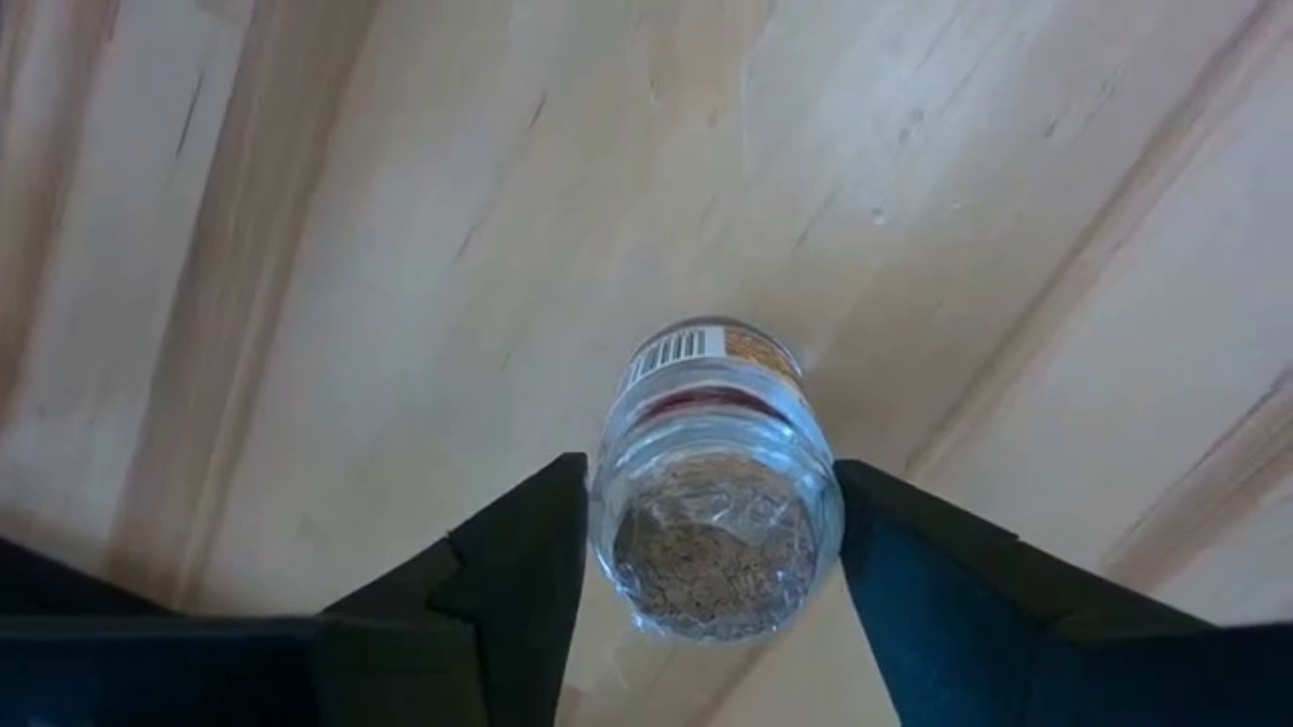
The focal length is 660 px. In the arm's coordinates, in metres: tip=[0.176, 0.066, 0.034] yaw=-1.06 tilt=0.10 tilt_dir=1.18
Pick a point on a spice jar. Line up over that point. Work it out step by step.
Spice jar: at (716, 517)
Going straight down, the gripper lands at: (712, 483)
Error right in the image ≈ 0.000 m
Error up in the image ≈ 0.004 m
Image right, in the arm's axes = (cos(yaw), sin(yaw)) = (cos(-1.06), sin(-1.06)) = (0.489, -0.872)
Image up, in the arm's axes = (-sin(yaw), cos(yaw)) = (0.872, 0.489)
Move = error right × image right + error up × image up = 0.000 × (0.489, -0.872) + 0.004 × (0.872, 0.489) = (0.003, 0.002) m
Target = tip + move = (0.176, 0.066) + (0.003, 0.002) = (0.179, 0.068) m
Distance to move = √(0.003² + 0.002²) = 0.004 m
Already lined up (within 0.02 m)? 0.004 < 0.02, so yes
